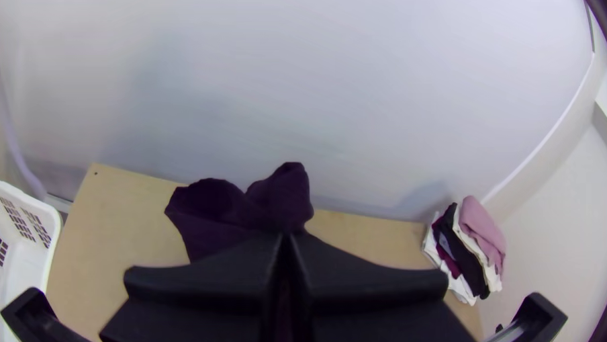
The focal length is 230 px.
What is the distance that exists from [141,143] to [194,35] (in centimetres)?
28.1

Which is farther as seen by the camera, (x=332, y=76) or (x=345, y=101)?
(x=345, y=101)

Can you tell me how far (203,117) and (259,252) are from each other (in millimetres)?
416

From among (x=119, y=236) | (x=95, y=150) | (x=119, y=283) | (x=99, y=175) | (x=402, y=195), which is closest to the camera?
(x=119, y=283)

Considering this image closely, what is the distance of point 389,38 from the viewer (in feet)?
1.121

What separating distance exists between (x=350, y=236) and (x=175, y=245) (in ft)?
1.297

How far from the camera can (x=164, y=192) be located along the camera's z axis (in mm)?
402

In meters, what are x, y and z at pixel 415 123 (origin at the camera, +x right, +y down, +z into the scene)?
(0.272, -0.115, 0.504)

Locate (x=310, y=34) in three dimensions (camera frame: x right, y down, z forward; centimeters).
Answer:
(1.5, -22.0, 32.8)

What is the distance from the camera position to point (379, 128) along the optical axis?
1.663 ft

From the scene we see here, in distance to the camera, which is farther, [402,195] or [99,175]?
[402,195]

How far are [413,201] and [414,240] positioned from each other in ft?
0.566

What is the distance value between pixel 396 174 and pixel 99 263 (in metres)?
0.743

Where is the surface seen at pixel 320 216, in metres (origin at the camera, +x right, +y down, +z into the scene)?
(0.042, 0.109, 0.549)

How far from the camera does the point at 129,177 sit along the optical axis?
38.0cm

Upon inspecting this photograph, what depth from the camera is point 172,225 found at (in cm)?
37.0

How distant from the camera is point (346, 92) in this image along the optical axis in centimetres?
42.4

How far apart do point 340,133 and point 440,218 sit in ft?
1.538

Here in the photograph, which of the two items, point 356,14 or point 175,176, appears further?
point 175,176

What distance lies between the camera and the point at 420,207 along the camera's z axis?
2.721ft

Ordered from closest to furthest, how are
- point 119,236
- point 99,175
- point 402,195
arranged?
point 119,236 < point 99,175 < point 402,195

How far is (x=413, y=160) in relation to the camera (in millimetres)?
606

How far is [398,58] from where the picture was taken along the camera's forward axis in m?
0.374
